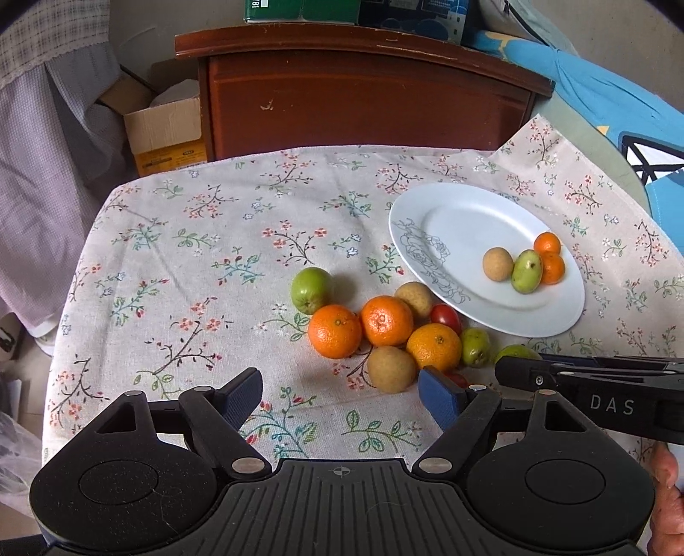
farther from viewpoint the point at column 521, row 70 vs the open cardboard box near column 165, row 133: the open cardboard box near column 165, row 133
the point at column 377, row 166 camera range: 346 millimeters
d(the open cardboard box near column 165, row 133, the brown wooden cabinet near column 368, row 99): 306 millimeters
lens-to-brown wooden cabinet near column 368, row 99 distance: 325 millimeters
lens-to-point at column 275, row 95 distance: 296 millimeters
the point at column 428, row 304 depth estimate: 210 millimeters
